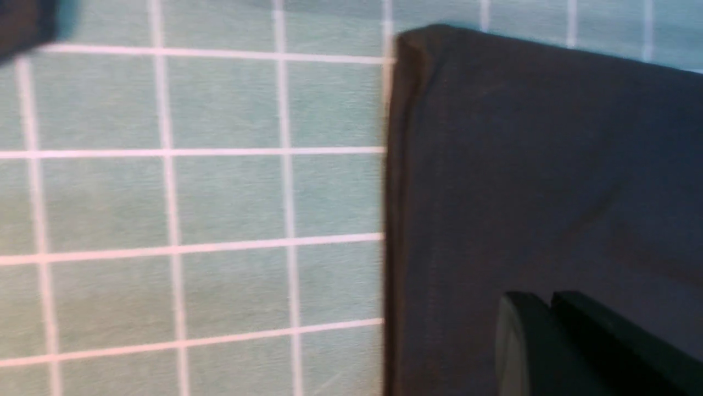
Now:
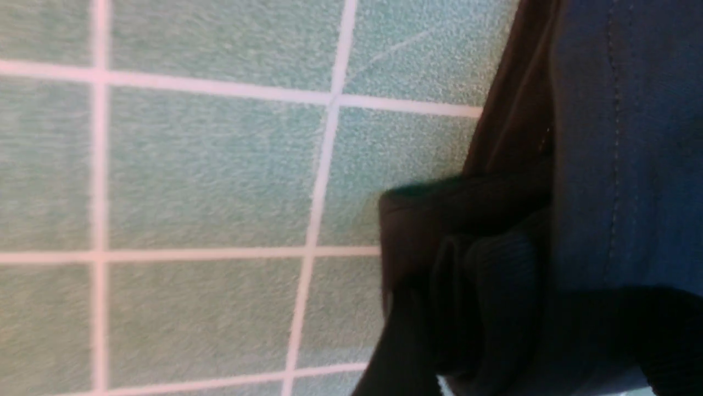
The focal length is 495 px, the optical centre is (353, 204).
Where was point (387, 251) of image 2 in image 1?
out of view
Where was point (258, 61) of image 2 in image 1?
out of view
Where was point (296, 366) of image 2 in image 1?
out of view
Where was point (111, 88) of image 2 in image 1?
out of view
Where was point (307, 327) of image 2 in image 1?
out of view
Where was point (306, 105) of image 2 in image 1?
out of view
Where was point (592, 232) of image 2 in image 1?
out of view
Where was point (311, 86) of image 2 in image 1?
out of view
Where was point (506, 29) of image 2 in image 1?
[379, 359]
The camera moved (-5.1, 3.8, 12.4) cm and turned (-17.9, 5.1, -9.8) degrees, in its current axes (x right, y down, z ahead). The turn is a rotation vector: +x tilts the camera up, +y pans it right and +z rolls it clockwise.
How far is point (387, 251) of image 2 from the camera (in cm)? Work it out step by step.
Same point in image 1: out of view, so can't triangulate
Estimated depth ≈ 12.3 cm
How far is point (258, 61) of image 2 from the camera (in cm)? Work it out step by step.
Same point in image 1: out of view, so can't triangulate
Estimated depth ≈ 10.3 cm
